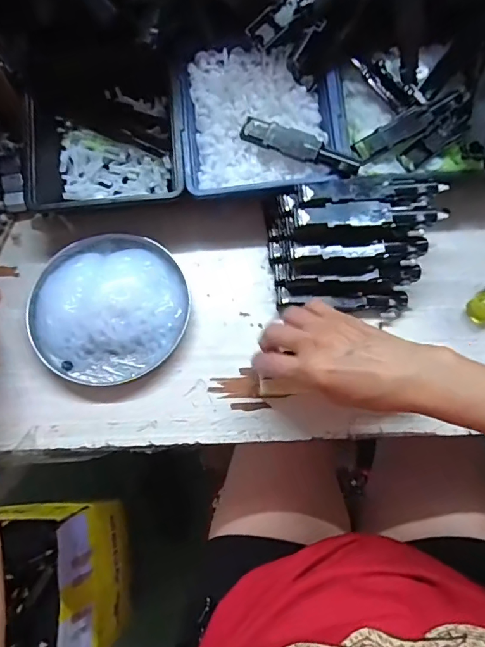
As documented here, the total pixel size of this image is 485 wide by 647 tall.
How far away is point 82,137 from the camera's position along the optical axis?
0.447 m

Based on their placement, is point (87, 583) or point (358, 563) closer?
point (358, 563)

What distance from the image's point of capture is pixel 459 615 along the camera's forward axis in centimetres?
32.5

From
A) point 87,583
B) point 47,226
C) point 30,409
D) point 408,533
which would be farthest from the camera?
point 87,583

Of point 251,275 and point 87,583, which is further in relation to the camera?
point 87,583

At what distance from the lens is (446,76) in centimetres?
42.4

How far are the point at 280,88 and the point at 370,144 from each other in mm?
103

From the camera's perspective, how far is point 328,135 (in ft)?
1.342

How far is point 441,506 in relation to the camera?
53.0 cm

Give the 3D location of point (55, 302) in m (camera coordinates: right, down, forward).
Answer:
(-0.171, -0.019, 0.402)

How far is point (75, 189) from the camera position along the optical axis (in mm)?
442

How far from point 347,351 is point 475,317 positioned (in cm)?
18.0

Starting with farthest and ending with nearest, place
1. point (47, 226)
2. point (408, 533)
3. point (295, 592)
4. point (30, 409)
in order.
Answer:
point (408, 533)
point (47, 226)
point (30, 409)
point (295, 592)

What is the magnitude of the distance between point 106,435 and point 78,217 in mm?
221

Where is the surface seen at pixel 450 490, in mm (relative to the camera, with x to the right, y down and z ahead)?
(250, 201, 528)

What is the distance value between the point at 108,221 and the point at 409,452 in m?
0.456

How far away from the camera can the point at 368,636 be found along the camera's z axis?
24.9cm

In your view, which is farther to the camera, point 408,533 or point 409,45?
point 408,533

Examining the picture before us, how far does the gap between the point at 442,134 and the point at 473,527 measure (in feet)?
1.335

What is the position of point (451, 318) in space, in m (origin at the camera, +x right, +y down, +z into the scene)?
(0.199, -0.005, 0.417)

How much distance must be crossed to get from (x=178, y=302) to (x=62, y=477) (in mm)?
690

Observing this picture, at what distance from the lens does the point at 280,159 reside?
1.374ft

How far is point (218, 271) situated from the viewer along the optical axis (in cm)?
42.8
